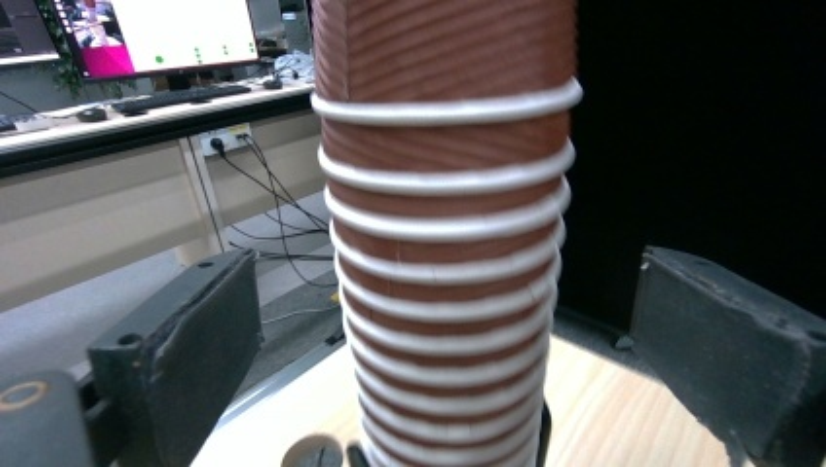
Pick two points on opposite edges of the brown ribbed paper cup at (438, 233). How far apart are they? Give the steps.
Actual span ~ 7.6 cm
Endpoints: (332, 233), (563, 233)
Span in pixels = 563 - 332 = 231 px
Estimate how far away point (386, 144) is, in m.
0.115
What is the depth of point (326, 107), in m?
0.121
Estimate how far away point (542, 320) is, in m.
0.147
